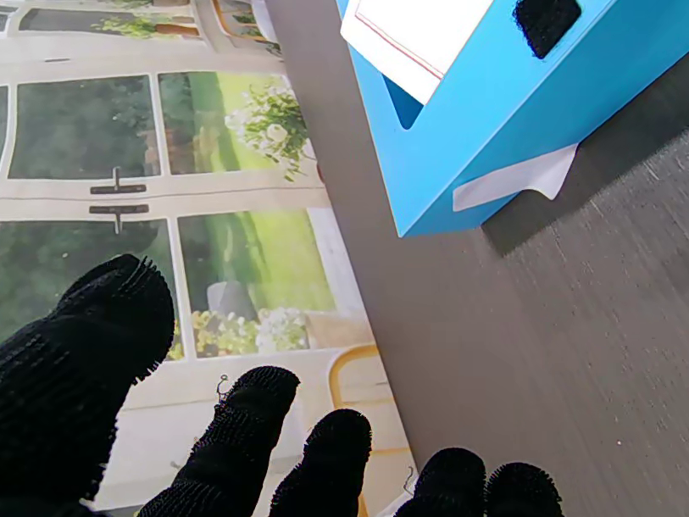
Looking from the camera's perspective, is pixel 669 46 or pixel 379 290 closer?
pixel 669 46

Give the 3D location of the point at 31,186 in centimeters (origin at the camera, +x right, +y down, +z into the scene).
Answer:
(-37.3, -8.8, 50.4)

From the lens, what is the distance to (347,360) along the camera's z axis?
1.666ft

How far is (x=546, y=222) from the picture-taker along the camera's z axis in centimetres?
28.4

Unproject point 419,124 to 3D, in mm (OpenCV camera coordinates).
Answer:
(40, -75, 280)

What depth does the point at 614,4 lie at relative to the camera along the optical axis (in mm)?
168

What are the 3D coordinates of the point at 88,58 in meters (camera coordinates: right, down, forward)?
(-0.383, -0.302, 0.659)

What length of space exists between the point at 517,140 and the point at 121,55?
66.6 cm

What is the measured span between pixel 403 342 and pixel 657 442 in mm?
251

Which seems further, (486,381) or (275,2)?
(275,2)

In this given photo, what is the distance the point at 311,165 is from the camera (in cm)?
66.1

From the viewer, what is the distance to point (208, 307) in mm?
491

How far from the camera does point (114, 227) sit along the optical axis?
1.670ft

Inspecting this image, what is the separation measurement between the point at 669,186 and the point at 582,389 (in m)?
0.110

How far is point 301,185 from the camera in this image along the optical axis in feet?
2.082

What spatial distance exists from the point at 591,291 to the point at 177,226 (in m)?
0.430

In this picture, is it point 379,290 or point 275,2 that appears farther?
point 275,2

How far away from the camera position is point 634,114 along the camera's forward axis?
0.231m

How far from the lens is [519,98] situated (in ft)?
0.679

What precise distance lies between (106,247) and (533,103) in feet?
1.466

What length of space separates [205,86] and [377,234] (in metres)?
0.387

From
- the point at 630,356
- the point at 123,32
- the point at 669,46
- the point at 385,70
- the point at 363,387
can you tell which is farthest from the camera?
the point at 123,32

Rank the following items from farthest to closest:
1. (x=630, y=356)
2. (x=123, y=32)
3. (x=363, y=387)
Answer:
1. (x=123, y=32)
2. (x=363, y=387)
3. (x=630, y=356)
